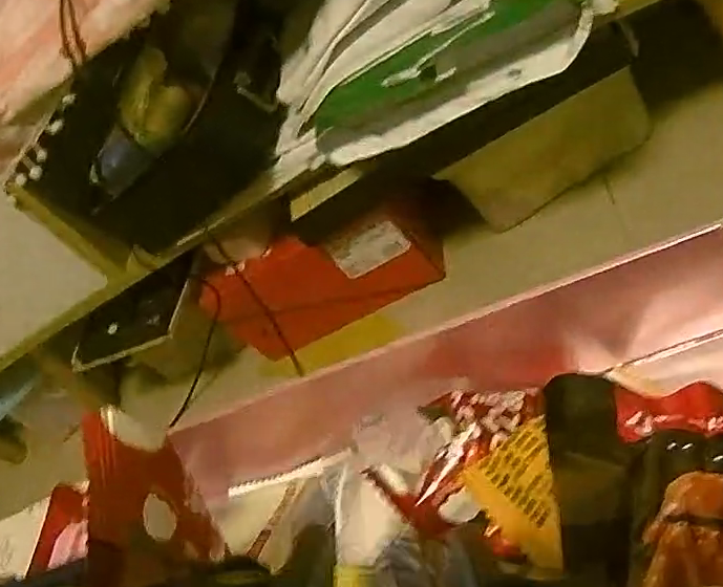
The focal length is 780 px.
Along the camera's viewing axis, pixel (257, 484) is 11.7 in out.
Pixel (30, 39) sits 23.7 in from the camera.
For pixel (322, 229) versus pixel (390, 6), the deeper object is pixel (322, 229).
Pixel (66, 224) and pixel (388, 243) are 12.3 in apart.
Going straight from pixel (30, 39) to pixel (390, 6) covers 12.0 in.
